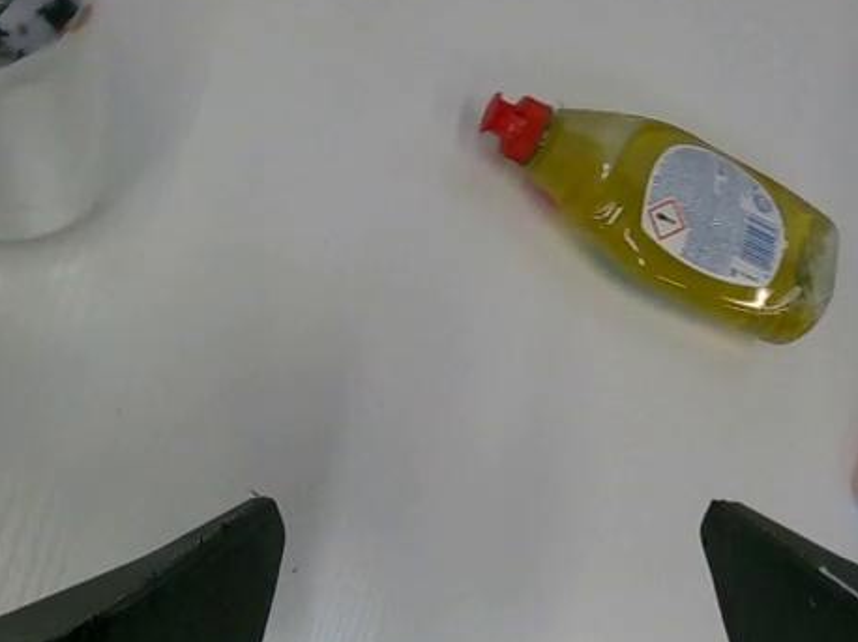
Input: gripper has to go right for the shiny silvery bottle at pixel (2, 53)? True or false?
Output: False.
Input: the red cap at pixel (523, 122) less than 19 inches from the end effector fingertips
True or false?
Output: True.
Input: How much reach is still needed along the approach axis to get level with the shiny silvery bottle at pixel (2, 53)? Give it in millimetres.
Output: 107 millimetres in the pointing direction.
